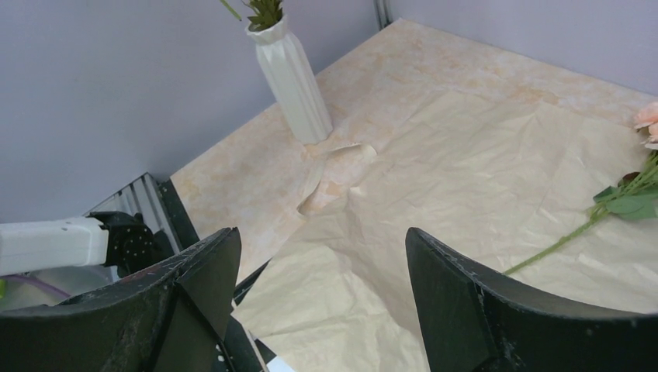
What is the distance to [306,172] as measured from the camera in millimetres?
633

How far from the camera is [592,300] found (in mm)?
371

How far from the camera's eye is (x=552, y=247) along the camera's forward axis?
0.419 metres

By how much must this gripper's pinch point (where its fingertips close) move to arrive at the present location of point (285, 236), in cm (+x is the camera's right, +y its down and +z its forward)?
(-7.0, 6.0, 41.0)

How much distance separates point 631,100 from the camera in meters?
0.520

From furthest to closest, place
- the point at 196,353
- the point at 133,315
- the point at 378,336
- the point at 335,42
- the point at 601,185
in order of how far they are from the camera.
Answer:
1. the point at 335,42
2. the point at 601,185
3. the point at 378,336
4. the point at 196,353
5. the point at 133,315

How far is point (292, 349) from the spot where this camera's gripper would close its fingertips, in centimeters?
30.7

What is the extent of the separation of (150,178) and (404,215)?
59.0 centimetres

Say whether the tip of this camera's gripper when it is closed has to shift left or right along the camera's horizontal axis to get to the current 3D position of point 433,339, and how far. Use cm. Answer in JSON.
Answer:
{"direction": "right", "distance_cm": 3.8}

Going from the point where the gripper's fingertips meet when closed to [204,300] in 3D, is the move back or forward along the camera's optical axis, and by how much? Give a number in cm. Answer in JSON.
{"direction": "back", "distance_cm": 4.3}

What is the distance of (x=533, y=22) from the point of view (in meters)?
0.601

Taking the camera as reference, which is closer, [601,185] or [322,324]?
[322,324]

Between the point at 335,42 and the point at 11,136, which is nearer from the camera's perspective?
the point at 11,136

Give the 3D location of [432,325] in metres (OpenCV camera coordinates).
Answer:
(0.035, 0.046, 0.112)

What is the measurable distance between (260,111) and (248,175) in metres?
0.258

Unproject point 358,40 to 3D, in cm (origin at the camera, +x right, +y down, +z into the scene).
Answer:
(7.9, -40.8, 92.2)

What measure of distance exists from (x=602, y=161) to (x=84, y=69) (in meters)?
0.874

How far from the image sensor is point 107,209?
74.0cm

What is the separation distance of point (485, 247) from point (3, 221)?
2.947 ft

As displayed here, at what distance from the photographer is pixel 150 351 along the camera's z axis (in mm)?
75

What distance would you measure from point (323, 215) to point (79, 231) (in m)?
0.333

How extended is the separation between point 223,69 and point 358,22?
1.265 ft

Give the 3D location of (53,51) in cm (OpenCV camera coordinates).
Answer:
(-48.1, -23.8, 57.7)

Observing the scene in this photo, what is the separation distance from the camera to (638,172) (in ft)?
1.430

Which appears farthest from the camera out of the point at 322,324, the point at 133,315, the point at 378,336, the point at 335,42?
the point at 335,42

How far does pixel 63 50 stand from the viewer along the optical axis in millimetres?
584

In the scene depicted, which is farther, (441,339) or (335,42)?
(335,42)
